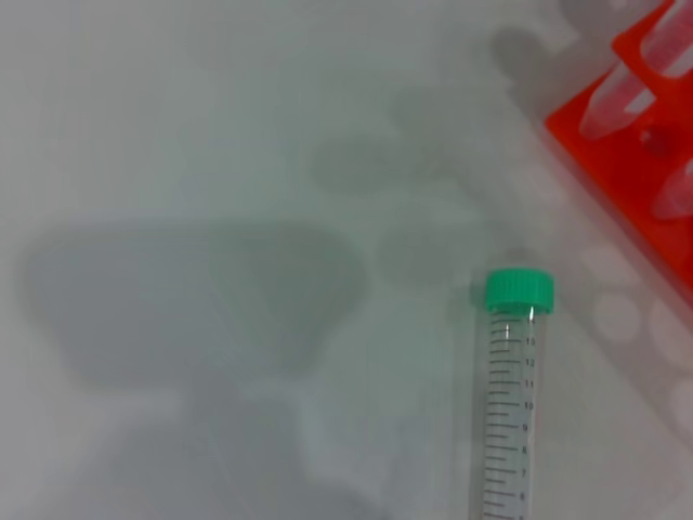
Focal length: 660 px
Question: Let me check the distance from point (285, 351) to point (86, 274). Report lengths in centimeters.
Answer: 6.6cm

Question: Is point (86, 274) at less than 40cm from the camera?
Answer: yes

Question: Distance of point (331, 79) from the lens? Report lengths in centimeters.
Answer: 23.4cm

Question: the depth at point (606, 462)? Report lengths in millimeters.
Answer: 212mm

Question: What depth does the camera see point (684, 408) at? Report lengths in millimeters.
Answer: 221mm

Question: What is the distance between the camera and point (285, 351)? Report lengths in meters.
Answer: 0.207m

